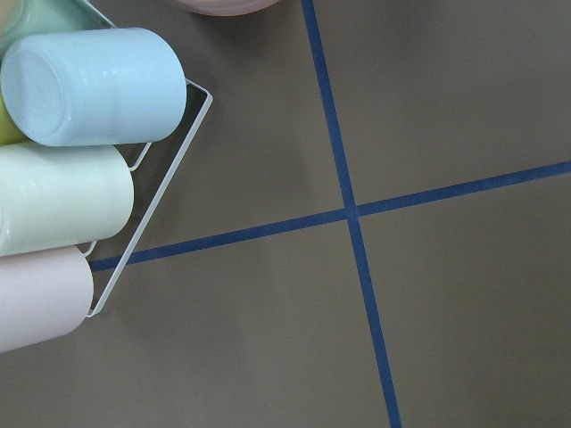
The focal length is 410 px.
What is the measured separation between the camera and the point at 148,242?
372mm

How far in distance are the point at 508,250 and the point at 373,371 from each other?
157mm

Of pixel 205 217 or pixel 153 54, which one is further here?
pixel 205 217

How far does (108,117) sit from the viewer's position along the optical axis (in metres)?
0.235

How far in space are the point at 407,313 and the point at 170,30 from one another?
1.058 feet

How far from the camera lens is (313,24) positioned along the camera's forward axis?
357mm

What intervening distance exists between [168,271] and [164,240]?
1.11 inches

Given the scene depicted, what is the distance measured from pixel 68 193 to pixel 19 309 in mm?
74

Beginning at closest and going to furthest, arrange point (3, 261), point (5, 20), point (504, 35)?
point (5, 20) → point (3, 261) → point (504, 35)

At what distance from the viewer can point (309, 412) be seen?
0.370m

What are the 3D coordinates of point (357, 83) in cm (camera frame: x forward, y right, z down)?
(35.7, 6.1, -11.5)

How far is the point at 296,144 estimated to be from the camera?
362 mm

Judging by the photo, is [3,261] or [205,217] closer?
[3,261]

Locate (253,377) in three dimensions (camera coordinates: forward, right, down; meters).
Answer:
(0.372, -0.029, 0.144)

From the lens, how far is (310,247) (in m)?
0.365

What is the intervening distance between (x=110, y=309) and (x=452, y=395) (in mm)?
314

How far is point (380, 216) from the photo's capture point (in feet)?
1.182

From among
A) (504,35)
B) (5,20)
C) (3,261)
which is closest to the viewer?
(5,20)

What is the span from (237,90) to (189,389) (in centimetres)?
27.1

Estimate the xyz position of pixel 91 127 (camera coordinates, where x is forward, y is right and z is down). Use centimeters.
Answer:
(23.0, -10.8, -5.0)

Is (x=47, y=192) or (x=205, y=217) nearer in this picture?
(x=47, y=192)

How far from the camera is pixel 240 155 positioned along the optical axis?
36.5 cm

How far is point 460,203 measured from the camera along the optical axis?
1.168ft
